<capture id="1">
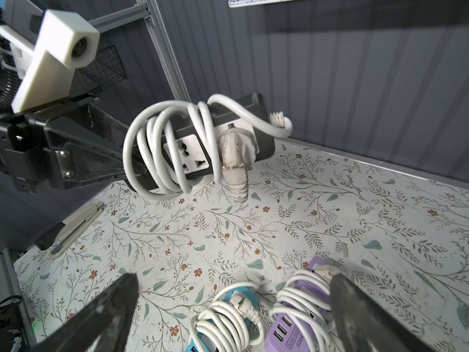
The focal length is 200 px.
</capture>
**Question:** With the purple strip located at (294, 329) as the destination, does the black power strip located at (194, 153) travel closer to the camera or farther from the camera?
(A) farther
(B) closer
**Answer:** (A)

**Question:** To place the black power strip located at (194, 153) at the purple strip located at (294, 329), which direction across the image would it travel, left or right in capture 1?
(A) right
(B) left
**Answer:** (A)

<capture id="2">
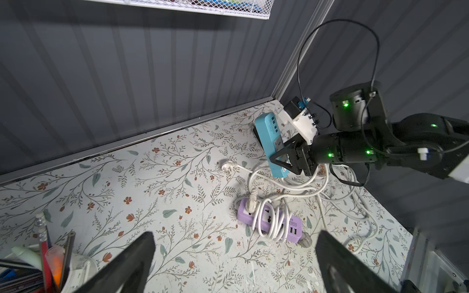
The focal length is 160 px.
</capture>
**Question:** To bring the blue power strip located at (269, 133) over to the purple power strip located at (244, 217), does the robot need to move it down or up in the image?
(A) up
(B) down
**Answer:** (B)

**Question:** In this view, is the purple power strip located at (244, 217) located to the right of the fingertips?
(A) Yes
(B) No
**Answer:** (A)

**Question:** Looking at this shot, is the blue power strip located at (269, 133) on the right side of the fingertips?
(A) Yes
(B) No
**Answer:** (A)

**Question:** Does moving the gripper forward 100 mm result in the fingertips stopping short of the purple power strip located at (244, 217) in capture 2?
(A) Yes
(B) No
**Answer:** (A)

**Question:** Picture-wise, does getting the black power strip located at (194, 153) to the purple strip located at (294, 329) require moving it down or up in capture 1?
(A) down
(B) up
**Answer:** (A)

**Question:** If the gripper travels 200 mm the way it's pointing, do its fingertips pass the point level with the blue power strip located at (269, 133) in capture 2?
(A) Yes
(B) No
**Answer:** (B)

